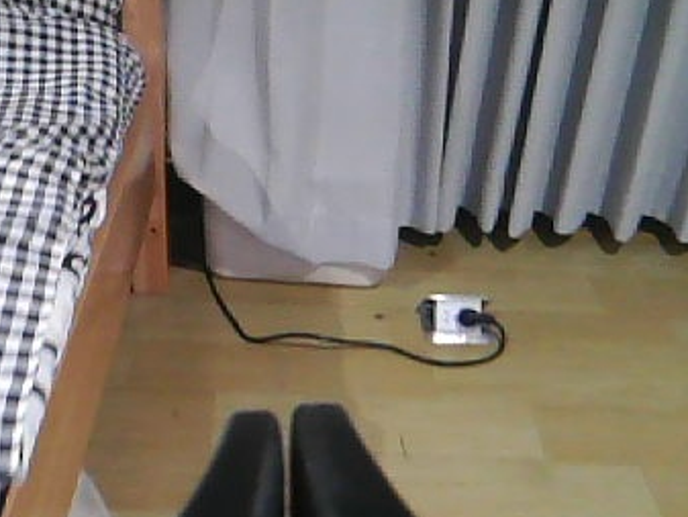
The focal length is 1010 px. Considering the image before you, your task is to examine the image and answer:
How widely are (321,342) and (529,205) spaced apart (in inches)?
20.23

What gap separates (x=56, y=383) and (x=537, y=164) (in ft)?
3.881

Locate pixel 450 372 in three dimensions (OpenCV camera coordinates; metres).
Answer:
(0.172, 0.187, 1.679)

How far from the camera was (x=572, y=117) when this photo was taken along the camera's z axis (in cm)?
188.1

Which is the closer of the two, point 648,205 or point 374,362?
point 374,362

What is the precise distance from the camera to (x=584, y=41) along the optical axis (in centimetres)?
181.2

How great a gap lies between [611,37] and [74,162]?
43.19 inches

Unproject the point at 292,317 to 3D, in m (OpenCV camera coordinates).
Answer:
(-0.089, 0.104, 1.768)

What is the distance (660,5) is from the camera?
178.2cm

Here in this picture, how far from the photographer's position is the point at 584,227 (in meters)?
2.074

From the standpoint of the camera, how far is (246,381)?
5.294ft

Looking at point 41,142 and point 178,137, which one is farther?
point 178,137

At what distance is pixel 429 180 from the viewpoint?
190.9 cm

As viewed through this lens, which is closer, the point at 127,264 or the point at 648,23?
the point at 127,264

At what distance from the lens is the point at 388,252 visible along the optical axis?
1.804 m

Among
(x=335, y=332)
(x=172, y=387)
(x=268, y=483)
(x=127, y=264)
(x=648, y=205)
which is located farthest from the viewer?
(x=648, y=205)

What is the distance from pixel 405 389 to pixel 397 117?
45.0 centimetres

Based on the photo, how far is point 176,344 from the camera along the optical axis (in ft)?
5.503

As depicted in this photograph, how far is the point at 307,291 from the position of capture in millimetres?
1841

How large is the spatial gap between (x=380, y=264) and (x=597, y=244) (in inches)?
18.89

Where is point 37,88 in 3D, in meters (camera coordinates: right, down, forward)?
(-0.380, -0.210, 1.234)

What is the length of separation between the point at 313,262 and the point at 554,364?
443mm

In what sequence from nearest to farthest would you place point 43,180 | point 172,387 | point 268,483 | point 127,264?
point 268,483 < point 43,180 < point 127,264 < point 172,387
